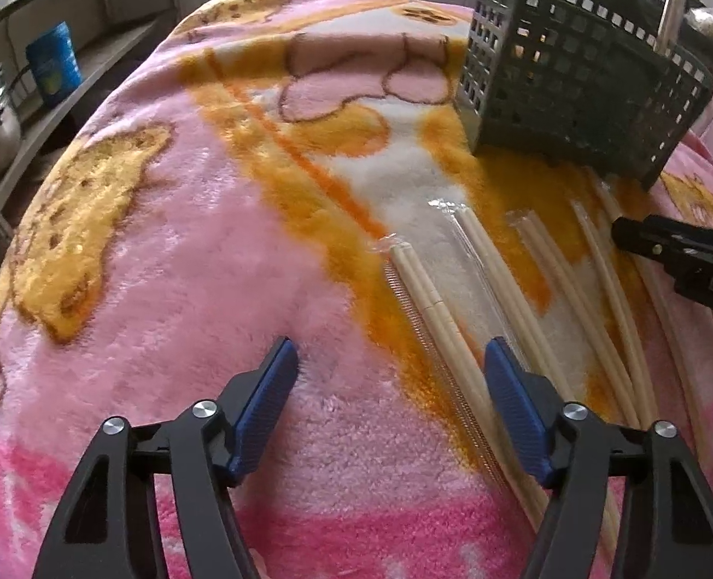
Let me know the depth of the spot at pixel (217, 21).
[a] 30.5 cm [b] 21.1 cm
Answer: a
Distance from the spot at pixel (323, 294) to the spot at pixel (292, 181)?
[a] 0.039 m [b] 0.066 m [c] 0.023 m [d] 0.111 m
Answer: b
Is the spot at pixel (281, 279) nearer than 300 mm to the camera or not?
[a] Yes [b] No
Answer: a
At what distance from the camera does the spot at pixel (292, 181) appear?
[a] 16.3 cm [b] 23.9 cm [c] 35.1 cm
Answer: a
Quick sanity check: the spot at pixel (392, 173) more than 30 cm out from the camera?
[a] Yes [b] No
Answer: b
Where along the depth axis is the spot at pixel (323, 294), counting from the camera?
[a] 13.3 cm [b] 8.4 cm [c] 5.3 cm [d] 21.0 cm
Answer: a
